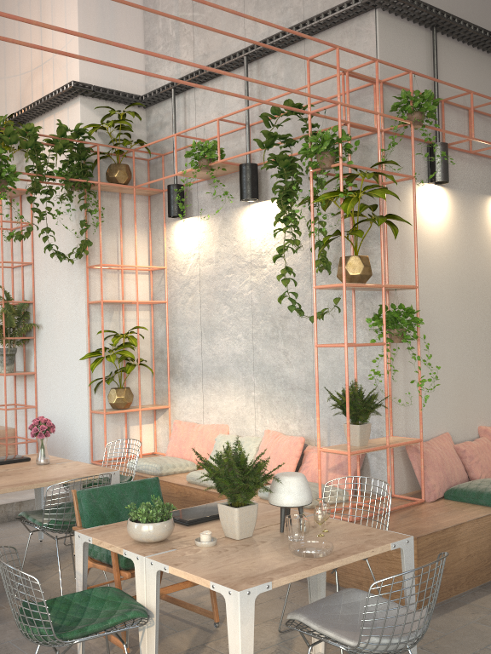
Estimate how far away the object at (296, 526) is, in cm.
389.7
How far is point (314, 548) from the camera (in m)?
3.638
